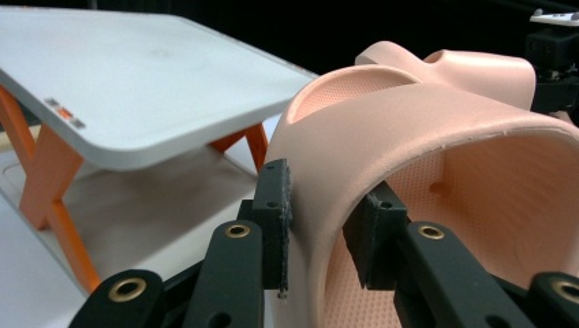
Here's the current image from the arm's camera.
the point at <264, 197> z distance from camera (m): 0.082
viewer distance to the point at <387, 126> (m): 0.091
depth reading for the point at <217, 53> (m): 0.304
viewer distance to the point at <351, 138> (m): 0.095
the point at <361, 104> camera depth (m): 0.118
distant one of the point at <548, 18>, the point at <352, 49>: point at <352, 49>
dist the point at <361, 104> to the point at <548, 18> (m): 0.308
